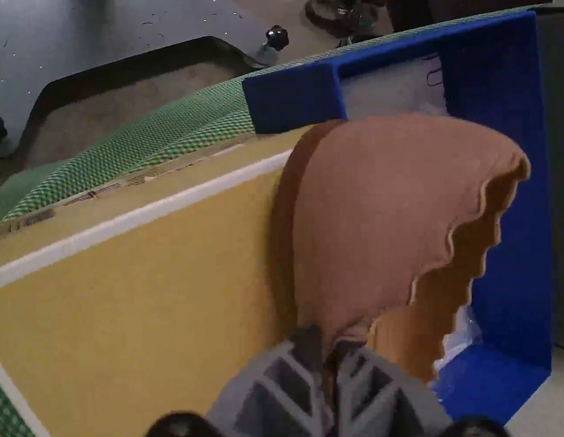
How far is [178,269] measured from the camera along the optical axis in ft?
0.450

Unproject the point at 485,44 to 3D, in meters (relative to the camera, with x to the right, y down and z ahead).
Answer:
(0.134, -0.118, 0.268)

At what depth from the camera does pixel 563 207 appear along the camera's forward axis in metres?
0.289

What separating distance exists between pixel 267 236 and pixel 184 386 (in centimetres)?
5.8

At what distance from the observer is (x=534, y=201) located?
0.932 ft

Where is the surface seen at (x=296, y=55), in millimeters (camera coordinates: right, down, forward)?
(38, -493, 1274)

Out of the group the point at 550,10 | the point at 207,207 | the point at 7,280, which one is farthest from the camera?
the point at 550,10

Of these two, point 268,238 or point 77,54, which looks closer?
point 268,238

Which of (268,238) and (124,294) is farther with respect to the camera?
(268,238)

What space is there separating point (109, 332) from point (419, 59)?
26.5 cm

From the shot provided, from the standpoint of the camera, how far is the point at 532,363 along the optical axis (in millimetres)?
344

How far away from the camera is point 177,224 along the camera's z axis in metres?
0.135

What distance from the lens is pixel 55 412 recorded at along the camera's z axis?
12.2cm

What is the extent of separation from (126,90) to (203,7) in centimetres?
27.6

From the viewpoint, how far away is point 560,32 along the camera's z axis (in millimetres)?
241

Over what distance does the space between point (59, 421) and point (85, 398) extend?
1.0cm

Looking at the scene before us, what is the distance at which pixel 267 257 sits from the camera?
15.2 centimetres

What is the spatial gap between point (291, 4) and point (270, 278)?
4.154 feet

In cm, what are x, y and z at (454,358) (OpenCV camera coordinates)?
(16.0, 13.2, 38.0)

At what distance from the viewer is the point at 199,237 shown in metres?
0.139

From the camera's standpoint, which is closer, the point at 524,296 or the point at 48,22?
the point at 524,296

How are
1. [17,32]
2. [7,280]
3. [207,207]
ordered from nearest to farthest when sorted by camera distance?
[7,280] → [207,207] → [17,32]

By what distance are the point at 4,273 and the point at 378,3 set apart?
1460mm
